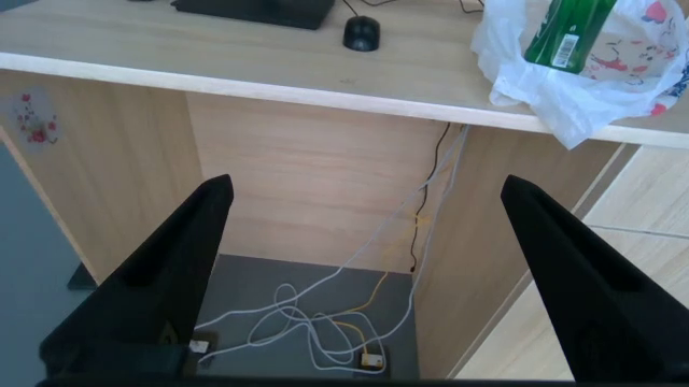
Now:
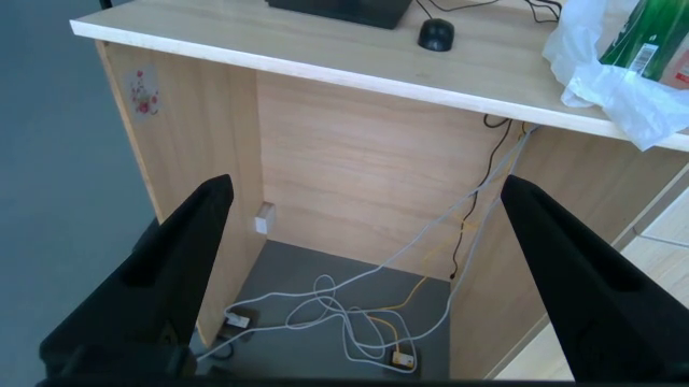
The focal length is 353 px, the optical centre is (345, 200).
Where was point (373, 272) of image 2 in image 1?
[334, 275]
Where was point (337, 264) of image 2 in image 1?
[296, 272]
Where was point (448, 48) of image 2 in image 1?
[375, 48]
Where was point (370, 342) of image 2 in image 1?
[338, 348]
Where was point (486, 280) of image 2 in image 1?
[443, 272]
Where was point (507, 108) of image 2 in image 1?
[437, 110]
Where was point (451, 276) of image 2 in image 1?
[411, 269]
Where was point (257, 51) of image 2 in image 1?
[158, 66]
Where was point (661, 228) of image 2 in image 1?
[599, 215]
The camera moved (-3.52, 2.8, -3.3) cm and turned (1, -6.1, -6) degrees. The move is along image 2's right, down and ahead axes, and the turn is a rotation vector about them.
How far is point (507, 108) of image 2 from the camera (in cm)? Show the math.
Match in image 1: (437, 110)
Lens distortion: small
Without the rotation = (437, 110) rotated by (-1, 6.1, 6) degrees = (487, 126)
Parallax in x = 487 − 507 = -20 px
Pixels from centre = 487 − 345 = 142 px
Depth = (focal length × move right − pixels from centre × move ahead) ÷ parallax = (353 × (-3.52) − 142 × (-3.3)) ÷ (-20) = (-1242.56 − (-468.6)) ÷ (-20) = -773.96 ÷ (-20) = 38.7 cm
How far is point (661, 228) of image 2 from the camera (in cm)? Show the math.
Match in image 1: (599, 215)
Lens distortion: small
Without the rotation = (599, 215) rotated by (-1, 6.1, 6) degrees = (658, 254)
Parallax in y = 254 − 228 = 26 px
Pixels from centre = 254 − 200 = 54 px
Depth = (focal length × move down − pixels from centre × move ahead) ÷ parallax = (353 × 2.8 − 54 × (-3.3)) ÷ 26 = (988.4 − (-178.2)) ÷ 26 = 1166.6 ÷ 26 = 44.9 cm
